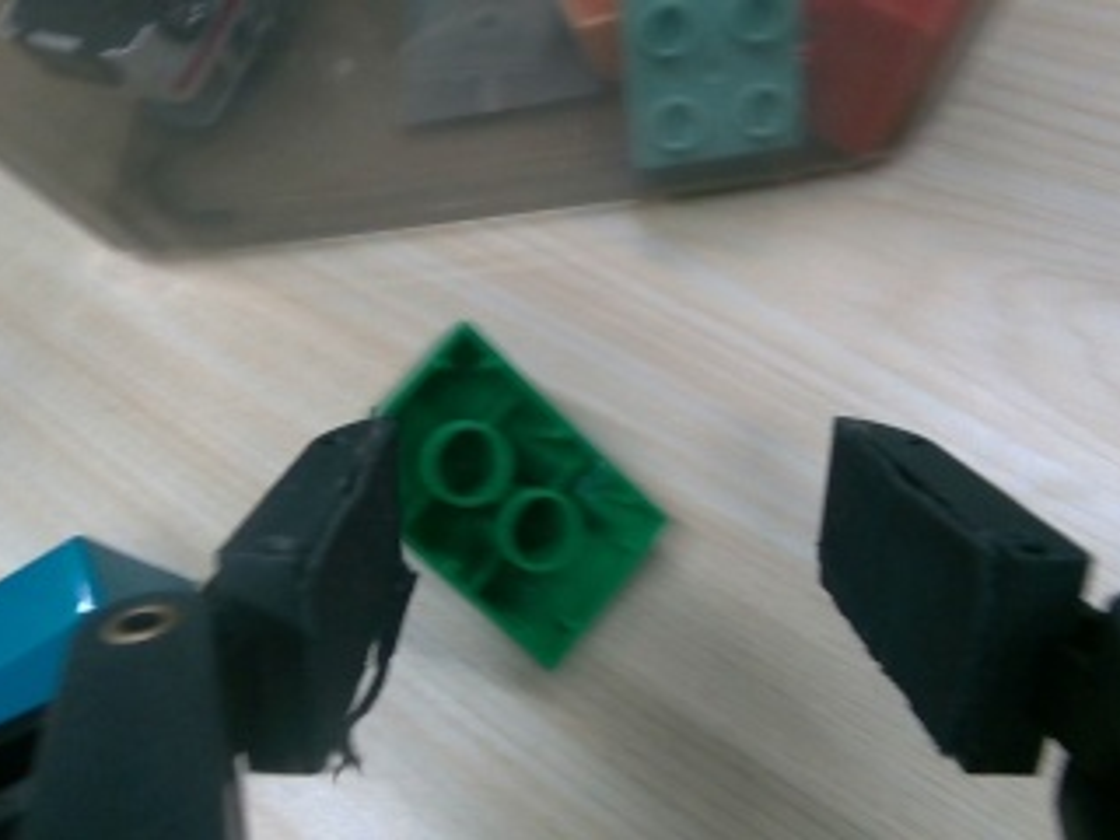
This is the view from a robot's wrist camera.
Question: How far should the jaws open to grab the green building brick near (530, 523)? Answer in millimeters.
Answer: 32 mm

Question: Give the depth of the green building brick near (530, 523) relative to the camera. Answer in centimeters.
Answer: 12.6 cm

